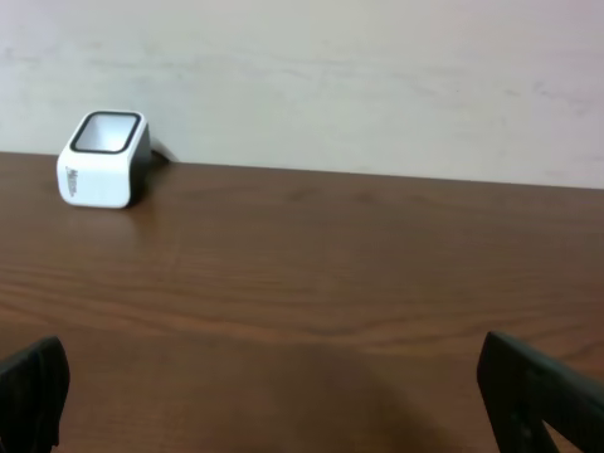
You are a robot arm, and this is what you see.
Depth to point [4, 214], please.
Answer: About 0.436 m.
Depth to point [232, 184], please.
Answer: About 0.544 m.
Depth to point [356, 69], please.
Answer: About 0.529 m.
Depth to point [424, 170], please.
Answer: About 0.598 m.
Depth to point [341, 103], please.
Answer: About 0.551 m.
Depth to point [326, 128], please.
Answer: About 0.568 m.
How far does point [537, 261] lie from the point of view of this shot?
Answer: About 0.442 m.
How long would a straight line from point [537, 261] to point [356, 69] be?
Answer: About 0.306 m.
